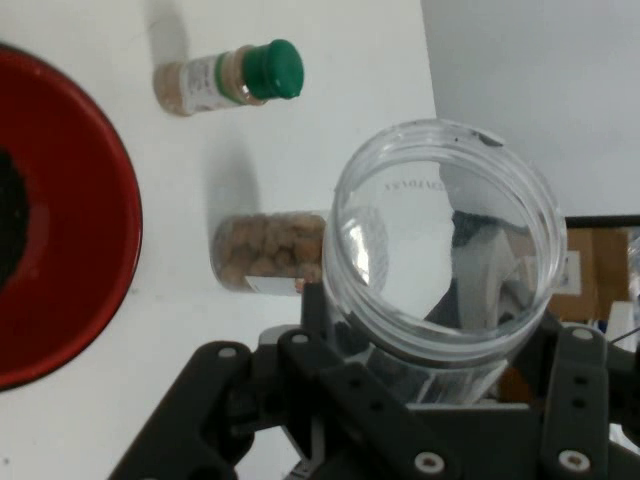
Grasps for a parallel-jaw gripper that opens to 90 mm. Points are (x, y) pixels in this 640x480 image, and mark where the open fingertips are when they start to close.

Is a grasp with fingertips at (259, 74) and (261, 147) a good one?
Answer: No

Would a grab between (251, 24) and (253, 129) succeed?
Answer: Yes

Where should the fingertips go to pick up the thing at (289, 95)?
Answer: [[239, 28], [261, 122]]

